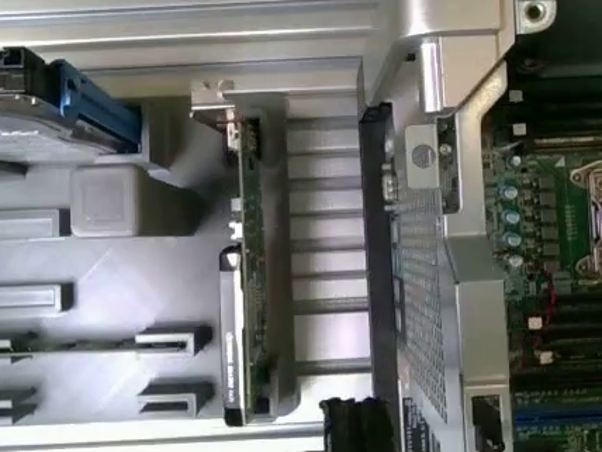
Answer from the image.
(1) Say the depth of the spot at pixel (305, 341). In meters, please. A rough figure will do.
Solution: 0.36
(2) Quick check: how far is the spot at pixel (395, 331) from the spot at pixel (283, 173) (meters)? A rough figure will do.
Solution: 0.12
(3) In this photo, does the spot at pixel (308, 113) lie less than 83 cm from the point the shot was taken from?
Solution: yep
